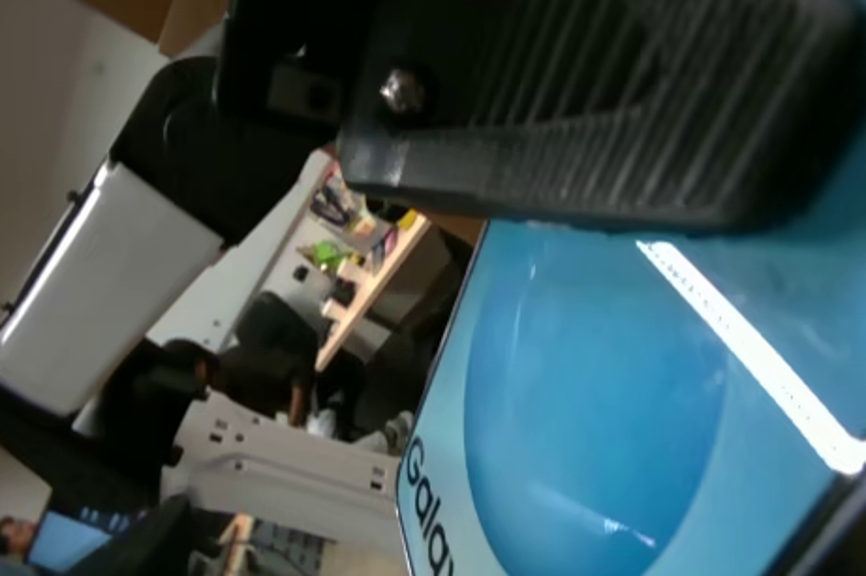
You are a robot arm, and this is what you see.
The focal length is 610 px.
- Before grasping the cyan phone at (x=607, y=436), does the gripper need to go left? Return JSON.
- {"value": false}
